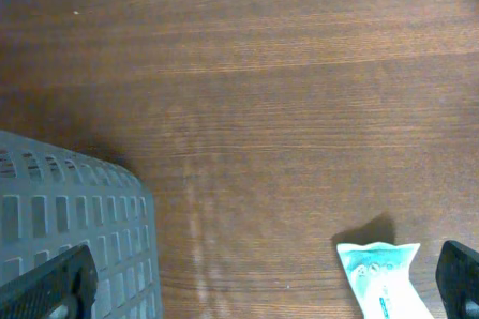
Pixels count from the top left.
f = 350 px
How big is the sideways gap from the hand to the grey basket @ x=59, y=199, and which way? Give it in mm.

156 millimeters to the left.

What is the depth gap between the gripper fingertips and the grey basket, along the approach direction only? Give it in mm.

Approx. 141 millimeters.

